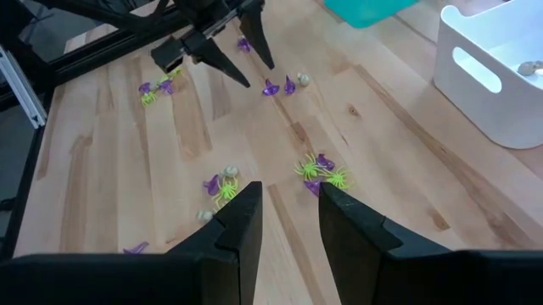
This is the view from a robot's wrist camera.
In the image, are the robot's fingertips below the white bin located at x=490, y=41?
Yes.
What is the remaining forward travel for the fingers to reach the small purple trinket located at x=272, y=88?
11.3 in.
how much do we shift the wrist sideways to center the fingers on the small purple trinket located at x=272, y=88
Left 0.3 in.
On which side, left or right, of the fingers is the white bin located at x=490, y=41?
Right.
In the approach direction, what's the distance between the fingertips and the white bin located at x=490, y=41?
9.1 in.
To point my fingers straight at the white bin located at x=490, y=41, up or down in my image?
Up.
